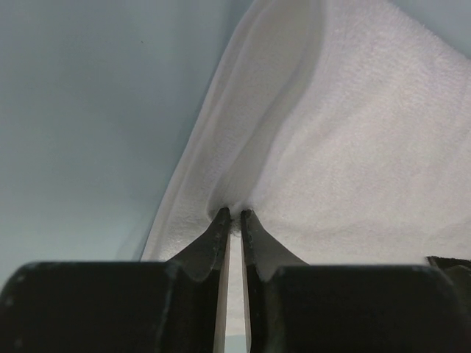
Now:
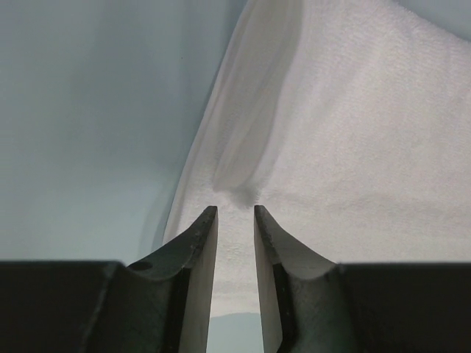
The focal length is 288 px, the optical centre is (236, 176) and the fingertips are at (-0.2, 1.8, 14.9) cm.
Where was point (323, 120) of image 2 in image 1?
[321, 148]
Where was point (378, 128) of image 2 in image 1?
[380, 157]
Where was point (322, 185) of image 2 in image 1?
[314, 213]
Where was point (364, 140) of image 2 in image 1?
[363, 169]
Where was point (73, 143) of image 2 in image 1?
out of view
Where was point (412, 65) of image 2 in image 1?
[428, 99]
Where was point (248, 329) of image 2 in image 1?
out of view
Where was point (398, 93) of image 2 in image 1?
[408, 125]
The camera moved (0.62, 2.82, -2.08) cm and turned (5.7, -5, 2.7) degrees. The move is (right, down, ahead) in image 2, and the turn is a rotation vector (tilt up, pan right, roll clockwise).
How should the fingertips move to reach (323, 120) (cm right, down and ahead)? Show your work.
Match in image 1: (321, 148)
Lens distortion: small
With the camera's turn undone = (321, 148) rotated by (-5.7, 5, -2.7) degrees = (348, 172)
Disparity in y = 172 − 120 = 52 px
Pixels from centre = 172 − 176 = -4 px
Depth = (focal length × move down − pixels from centre × move ahead) / disparity = (288 × 2.82 − (-4) × (-2.08)) / 52 = (812.16 − 8.32) / 52 = 803.84 / 52 = 15.5 cm
Right of the camera = (x − centre x) × depth / focal length = (323 − 236) × 15.5 / 288 = 4.7 cm
Down from the camera = (y − centre y) × depth / focal length = (120 − 176) × 15.5 / 288 = -3.0 cm
Offset = (right, down, depth) − fingertips = (4.7, -3.0, 15.5) − (-0.2, 1.8, 14.9) = (4.9, -4.8, 0.6) cm
Between the fingers? no
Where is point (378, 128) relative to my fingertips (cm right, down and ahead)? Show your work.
Match in image 1: (380, 157)
Lens distortion: small
With the camera's turn undone = (380, 157) rotated by (-5.7, 5, -2.7) degrees = (412, 178)
Disparity in y = 178 − 128 = 50 px
Pixels from centre = 178 − 176 = 2 px
Depth = (focal length × move down − pixels from centre × move ahead) / disparity = (288 × 2.82 − 2 × (-2.08)) / 50 = (812.16 − (-4.16)) / 50 = 816.32 / 50 = 16.3 cm
Right of the camera ≈ 8.2 cm
Down from the camera ≈ -2.7 cm
Offset = (right, down, depth) − fingertips = (8.2, -2.7, 16.3) − (-0.2, 1.8, 14.9) = (8.4, -4.5, 1.4) cm
Between the fingers? no
